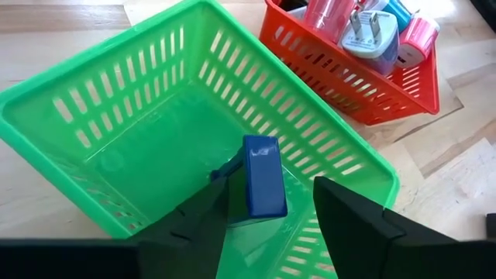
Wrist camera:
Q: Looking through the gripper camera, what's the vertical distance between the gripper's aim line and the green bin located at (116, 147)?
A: Up 0.2in.
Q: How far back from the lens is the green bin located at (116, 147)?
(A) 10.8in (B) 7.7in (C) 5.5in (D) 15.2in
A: C
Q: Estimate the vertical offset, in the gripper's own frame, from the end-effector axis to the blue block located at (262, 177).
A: Up 0.3in.
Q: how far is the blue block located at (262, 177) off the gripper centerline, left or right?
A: Left 0.2in.
